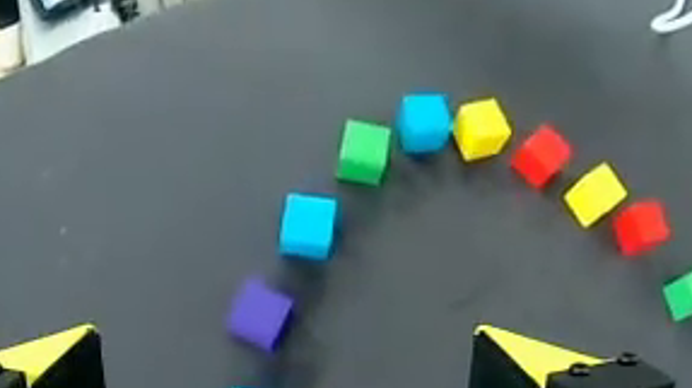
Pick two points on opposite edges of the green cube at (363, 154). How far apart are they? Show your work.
Actual size ~ 3.9 cm
Opposite edges: (359, 180), (369, 123)
Size in pixels = sqrt((369 - 359)**2 + (180 - 123)**2) = 58 px
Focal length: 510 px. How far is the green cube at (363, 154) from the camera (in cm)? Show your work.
Depth = focal length * actual size / size in pixels = 510 * 3.9 / 58 = 34.3 cm
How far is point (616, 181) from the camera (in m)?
0.33
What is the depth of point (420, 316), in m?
0.31
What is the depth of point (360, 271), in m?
0.32
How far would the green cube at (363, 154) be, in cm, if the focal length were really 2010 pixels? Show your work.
Depth = focal length * actual size / size in pixels = 2010 * 3.9 / 58 = 135.2 cm
